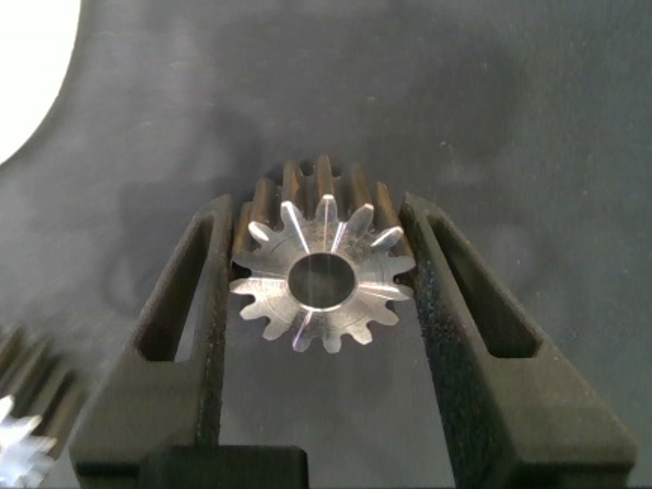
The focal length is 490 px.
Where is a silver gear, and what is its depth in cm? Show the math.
Pixel: (326, 241)
Edges: (319, 335), (325, 195)
Size in the image = sqrt((325 - 319)^2 + (335 - 195)^2) = 140 px
Physical size ≈ 3.2 cm
Distance = focal length * physical size / size in the image = 490 * 3.2 / 140 = 11.2 cm
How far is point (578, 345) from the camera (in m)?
0.161
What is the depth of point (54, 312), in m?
0.163
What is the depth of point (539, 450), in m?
0.062
